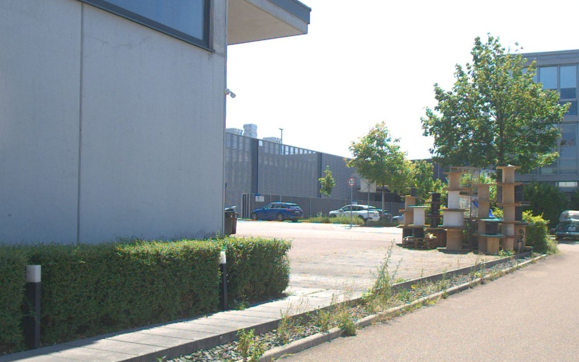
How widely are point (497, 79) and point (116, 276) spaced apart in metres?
30.7

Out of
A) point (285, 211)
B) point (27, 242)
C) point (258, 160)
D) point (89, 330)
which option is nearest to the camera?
point (89, 330)

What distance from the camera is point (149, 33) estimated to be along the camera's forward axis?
9.16 metres

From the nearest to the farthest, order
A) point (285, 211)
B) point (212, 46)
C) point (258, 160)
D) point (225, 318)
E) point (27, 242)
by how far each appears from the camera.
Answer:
1. point (27, 242)
2. point (225, 318)
3. point (212, 46)
4. point (285, 211)
5. point (258, 160)

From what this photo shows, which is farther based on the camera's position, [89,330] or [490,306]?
[490,306]

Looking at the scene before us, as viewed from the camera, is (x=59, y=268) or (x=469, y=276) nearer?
(x=59, y=268)

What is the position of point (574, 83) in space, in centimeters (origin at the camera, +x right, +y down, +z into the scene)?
(1844, -600, 4230)

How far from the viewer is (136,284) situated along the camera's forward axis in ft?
23.1

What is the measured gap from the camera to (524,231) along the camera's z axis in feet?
78.9

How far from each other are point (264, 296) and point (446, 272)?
5.26m

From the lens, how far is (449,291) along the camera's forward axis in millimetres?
11844

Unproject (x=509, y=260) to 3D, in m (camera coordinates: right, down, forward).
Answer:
(6.51, 2.24, 19.23)

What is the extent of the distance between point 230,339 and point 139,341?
3.08ft

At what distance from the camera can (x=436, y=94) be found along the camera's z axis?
36099 mm

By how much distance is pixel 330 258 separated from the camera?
58.9 feet

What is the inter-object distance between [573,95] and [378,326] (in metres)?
38.6

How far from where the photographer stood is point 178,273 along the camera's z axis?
25.3 feet

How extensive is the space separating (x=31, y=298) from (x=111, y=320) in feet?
3.27

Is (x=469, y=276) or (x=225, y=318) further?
(x=469, y=276)

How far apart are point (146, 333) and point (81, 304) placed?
2.64 ft

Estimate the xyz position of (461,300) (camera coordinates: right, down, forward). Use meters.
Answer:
(3.01, 2.00, 11.40)

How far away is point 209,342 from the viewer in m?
6.47

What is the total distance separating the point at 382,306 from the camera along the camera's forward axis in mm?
9484
